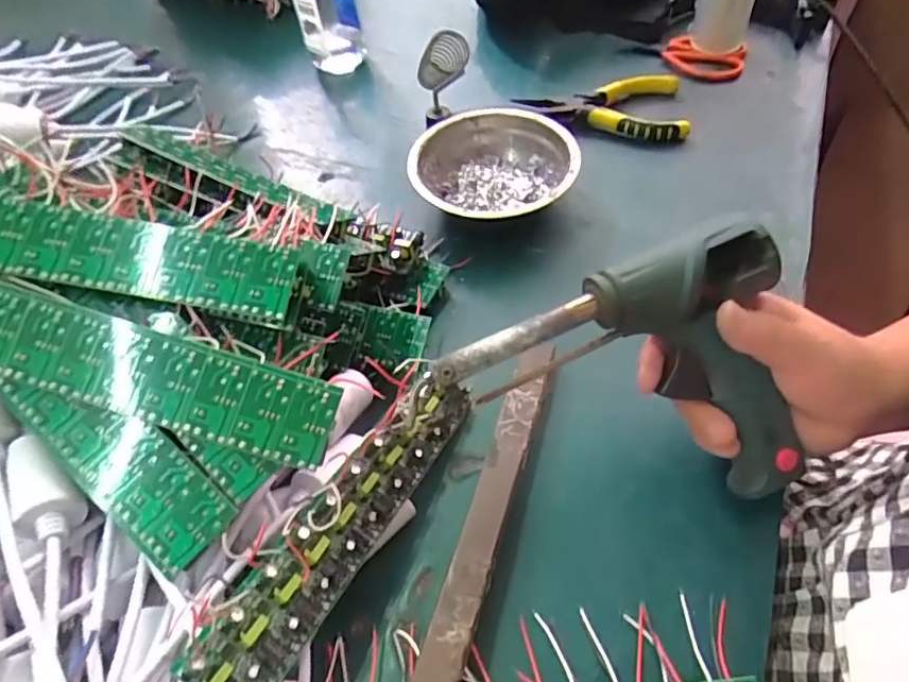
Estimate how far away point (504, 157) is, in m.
0.45
